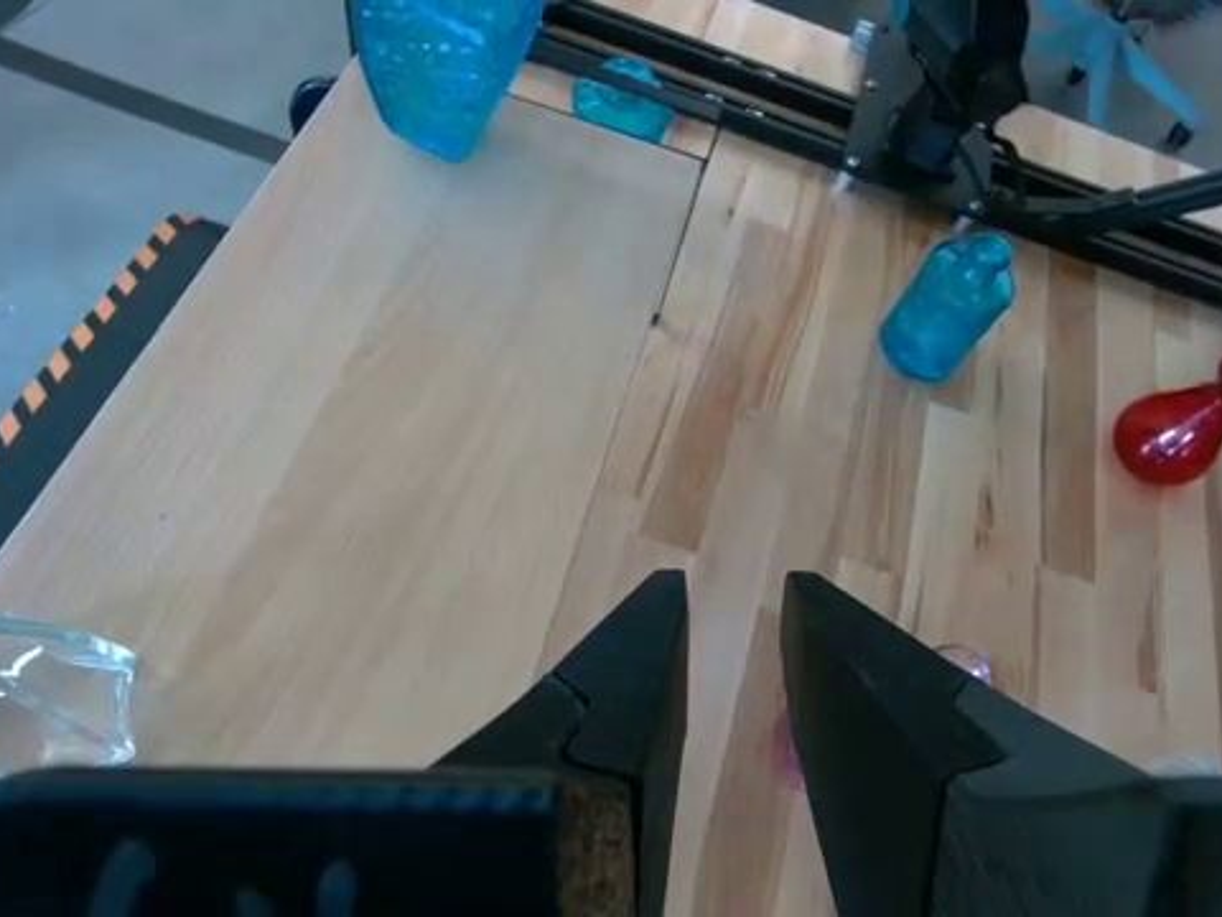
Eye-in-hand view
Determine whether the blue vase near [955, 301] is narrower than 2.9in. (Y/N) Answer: Y
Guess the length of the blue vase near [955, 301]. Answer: It measures roughly 4.4in.
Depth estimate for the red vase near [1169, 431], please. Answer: Maybe 22.4in.
